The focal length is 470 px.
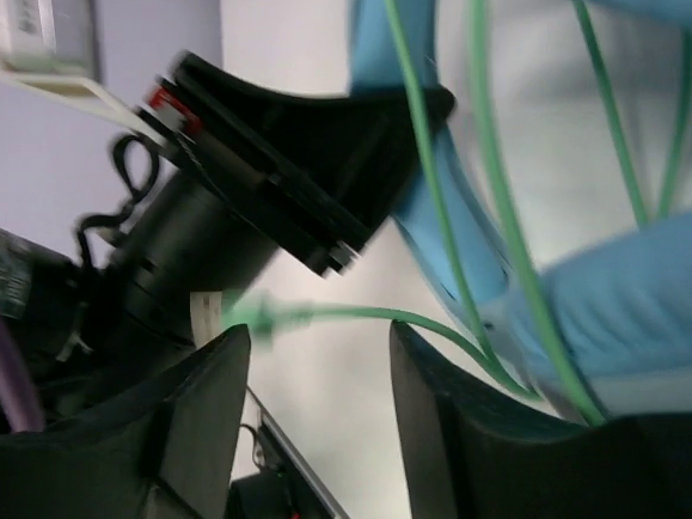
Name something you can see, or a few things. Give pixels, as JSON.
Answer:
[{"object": "blue earcup", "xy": [632, 306]}]

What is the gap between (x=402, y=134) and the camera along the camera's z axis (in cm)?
19.9

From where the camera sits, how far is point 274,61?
0.45 meters

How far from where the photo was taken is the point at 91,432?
67mm

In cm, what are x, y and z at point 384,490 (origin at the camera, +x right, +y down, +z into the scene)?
(2.8, 17.1, 34.4)

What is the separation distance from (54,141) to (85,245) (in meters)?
0.50

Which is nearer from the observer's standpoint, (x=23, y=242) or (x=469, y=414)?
(x=469, y=414)

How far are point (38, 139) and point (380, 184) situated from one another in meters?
0.57

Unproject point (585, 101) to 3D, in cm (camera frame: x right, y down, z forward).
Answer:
(9.2, -6.1, 18.4)

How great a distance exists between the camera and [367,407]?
1.170 feet

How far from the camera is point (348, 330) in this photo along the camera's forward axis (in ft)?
1.22

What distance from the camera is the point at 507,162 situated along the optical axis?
22.0 cm

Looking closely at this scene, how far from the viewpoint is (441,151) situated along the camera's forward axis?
20.5cm

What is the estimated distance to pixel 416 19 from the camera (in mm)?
178

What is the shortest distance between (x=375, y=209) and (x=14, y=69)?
0.440 ft

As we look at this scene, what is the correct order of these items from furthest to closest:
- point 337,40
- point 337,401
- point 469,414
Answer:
point 337,401 → point 337,40 → point 469,414

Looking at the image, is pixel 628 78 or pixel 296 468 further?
pixel 296 468

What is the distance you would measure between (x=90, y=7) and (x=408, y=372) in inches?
6.16
